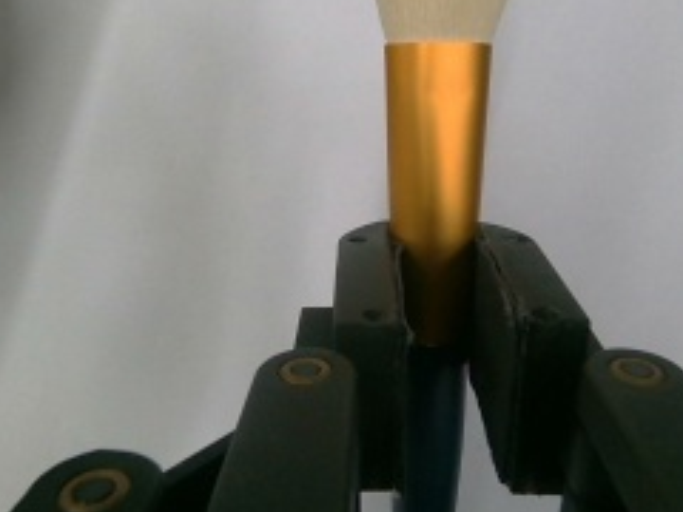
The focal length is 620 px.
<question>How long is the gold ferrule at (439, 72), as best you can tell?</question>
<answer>0.042 metres</answer>
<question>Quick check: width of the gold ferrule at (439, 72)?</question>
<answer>0.012 metres</answer>
